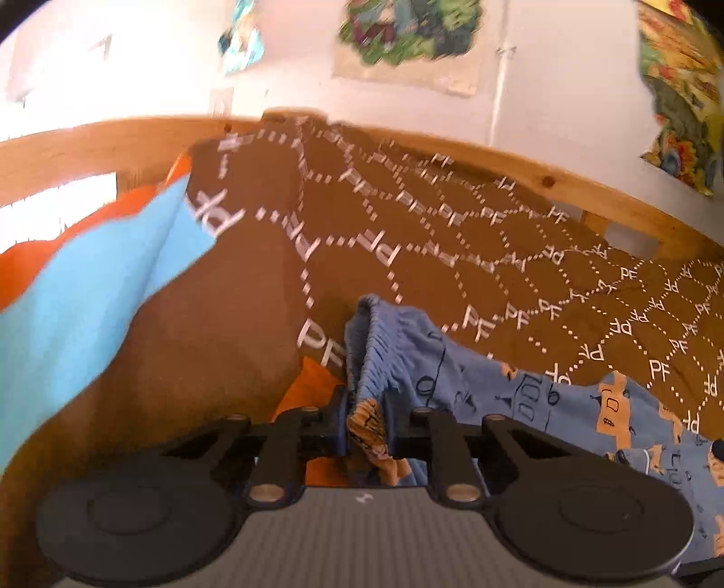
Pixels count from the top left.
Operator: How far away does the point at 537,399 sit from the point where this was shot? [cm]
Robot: That's 22.3 centimetres.
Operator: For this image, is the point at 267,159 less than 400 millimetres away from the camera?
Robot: yes
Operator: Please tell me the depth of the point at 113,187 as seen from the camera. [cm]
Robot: The depth is 23.4 centimetres.
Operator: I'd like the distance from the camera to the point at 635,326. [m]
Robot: Approximately 0.310 metres.
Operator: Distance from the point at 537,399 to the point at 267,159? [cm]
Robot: Close to 26.0 centimetres.
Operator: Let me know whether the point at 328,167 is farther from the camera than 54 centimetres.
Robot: no
